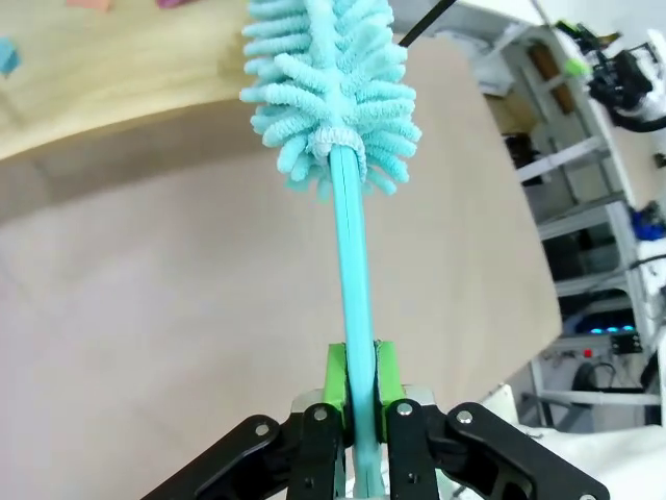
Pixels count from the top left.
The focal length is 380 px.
Q1. Say the depth of the surface at [624, 180]. Report lengths in meters.
A1. Somewhere near 1.2 meters.

Q2. Can you tell me whether the surface at [648, 154] or the teal duster at [331, 83] is closer to the camera?
A2. The teal duster at [331, 83] is nearer the lens.

Q3. Which is farther away in this picture, the surface at [531, 142] or the surface at [408, 304]?
A3. Looks like the surface at [531, 142].

Q4. The surface at [490, 177] closer than the surface at [603, 381]? Write 1 for yes and 0 for no.
A4. 1

